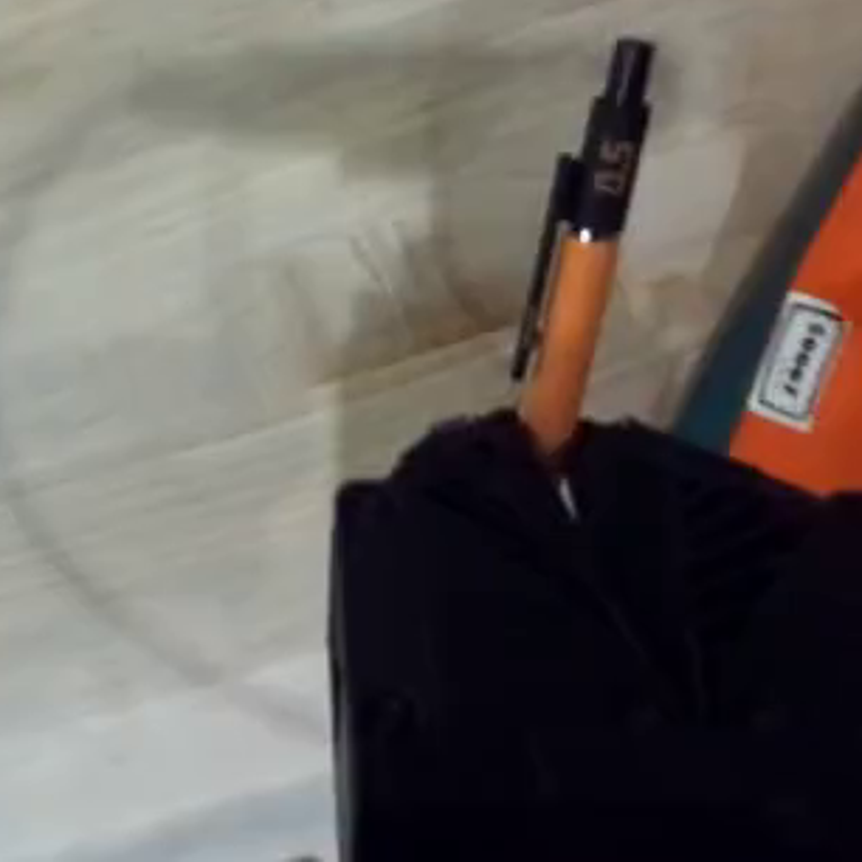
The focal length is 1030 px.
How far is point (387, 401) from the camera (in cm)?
34.7
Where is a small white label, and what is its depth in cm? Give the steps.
Position in the image: (809, 330)
Edge pixels: (777, 422), (822, 300)
Apparent span = sqrt((822 - 777)**2 + (422 - 300)**2) = 130 px
True span ~ 3.7 cm
Distance from the camera = focal length * true span / apparent span = 1030 * 3.7 / 130 = 29.3 cm
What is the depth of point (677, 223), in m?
0.333
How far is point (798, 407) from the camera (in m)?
0.294
